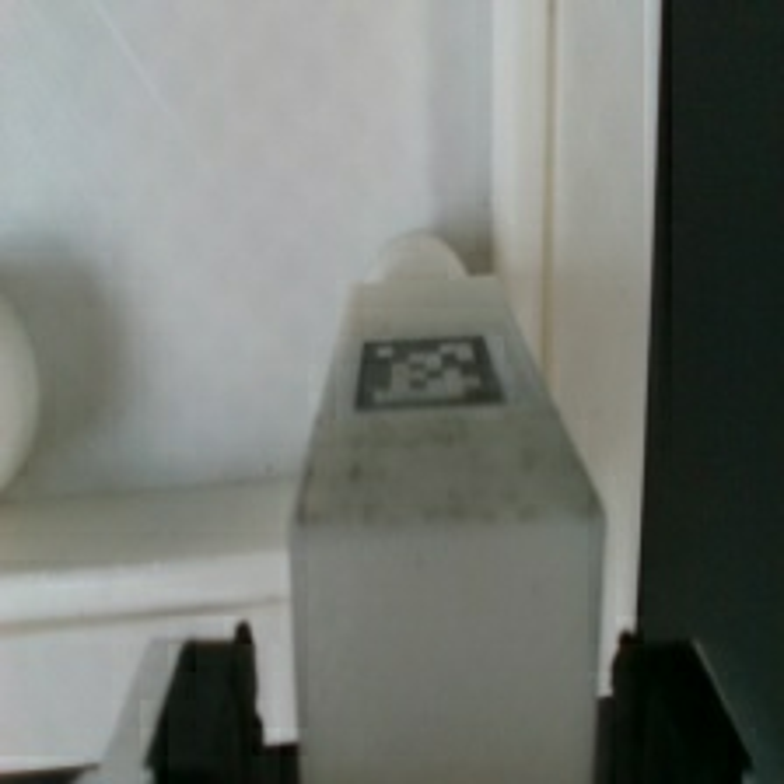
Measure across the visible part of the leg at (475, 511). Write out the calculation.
Actual size ≈ 3.0 cm
Edge pixels: (295, 511), (600, 511)
Apparent size = 600 - 295 = 305 px
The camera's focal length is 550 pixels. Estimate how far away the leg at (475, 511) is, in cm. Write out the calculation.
Distance from the camera = focal length * actual size / apparent size = 550 * 3.0 / 305 = 5.4 cm
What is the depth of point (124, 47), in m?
0.131
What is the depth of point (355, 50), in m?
0.132
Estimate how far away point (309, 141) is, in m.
0.135
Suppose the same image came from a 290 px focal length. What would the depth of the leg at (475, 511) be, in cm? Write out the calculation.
Distance from the camera = focal length * actual size / apparent size = 290 * 3.0 / 305 = 2.9 cm
